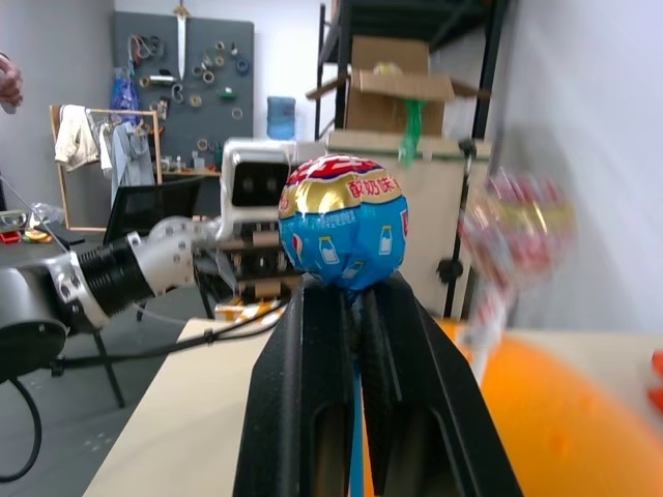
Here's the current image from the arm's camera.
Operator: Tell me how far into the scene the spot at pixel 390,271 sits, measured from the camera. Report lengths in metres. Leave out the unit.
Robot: 0.081
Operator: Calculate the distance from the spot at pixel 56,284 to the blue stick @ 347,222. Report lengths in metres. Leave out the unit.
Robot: 0.289
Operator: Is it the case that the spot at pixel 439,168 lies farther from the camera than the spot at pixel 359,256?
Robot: Yes
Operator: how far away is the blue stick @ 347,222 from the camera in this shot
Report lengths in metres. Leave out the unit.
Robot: 0.076
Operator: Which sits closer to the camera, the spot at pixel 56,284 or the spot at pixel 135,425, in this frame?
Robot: spot at pixel 56,284
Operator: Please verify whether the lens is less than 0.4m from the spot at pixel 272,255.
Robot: Yes
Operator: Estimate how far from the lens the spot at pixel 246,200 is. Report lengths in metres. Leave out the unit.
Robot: 0.276
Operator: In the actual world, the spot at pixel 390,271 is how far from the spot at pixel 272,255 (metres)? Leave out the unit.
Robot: 0.208
